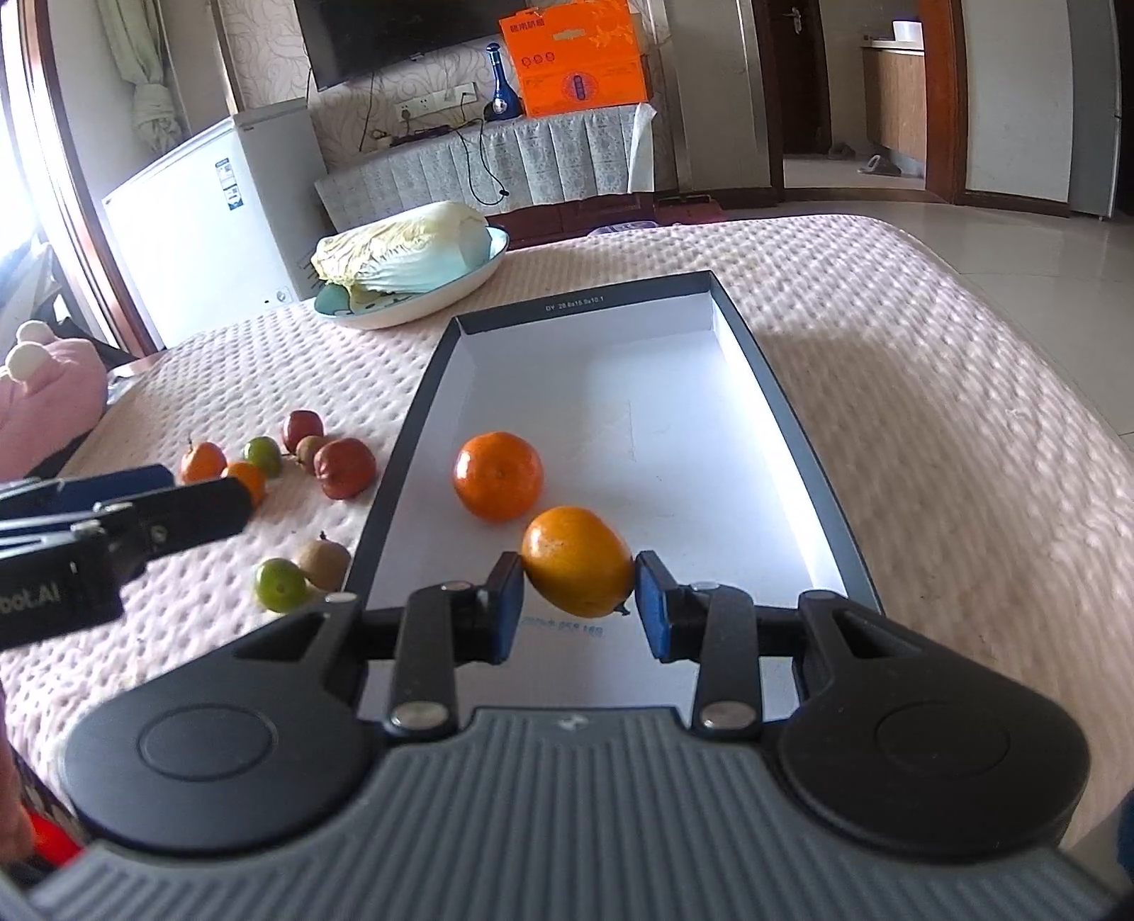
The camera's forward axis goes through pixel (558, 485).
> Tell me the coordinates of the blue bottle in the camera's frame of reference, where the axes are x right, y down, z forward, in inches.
(-10.6, -50.6, 63.2)
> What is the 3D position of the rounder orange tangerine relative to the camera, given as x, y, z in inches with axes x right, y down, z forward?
(-1.3, 0.7, 8.6)
